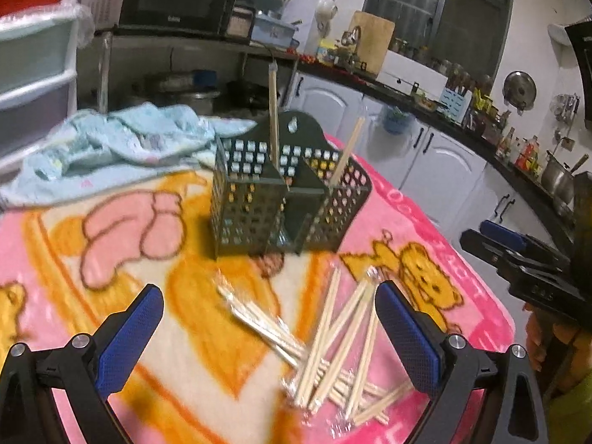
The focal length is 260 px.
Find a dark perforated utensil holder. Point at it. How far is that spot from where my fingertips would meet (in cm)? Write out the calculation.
Where the fingertips would meet: at (265, 284), depth: about 13.1 cm
Dark perforated utensil holder: at (262, 209), depth: about 27.3 cm
Ahead = object depth - fingertip depth = 27.3 - 13.1 = 14.2 cm
Right of the fingertips: about -0.3 cm
Down from the fingertips: about -4.2 cm
Total distance = sqrt(ahead^2 + right^2 + down^2) = sqrt(14.2^2 + (-0.3)^2 + (-4.2)^2) = 14.8 cm
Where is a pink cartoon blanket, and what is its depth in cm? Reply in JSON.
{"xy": [201, 398], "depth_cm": 17.1}
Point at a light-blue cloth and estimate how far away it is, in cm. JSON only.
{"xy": [98, 152], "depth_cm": 34.6}
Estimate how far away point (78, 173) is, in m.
0.339
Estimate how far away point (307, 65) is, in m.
1.339
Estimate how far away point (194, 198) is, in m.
0.374
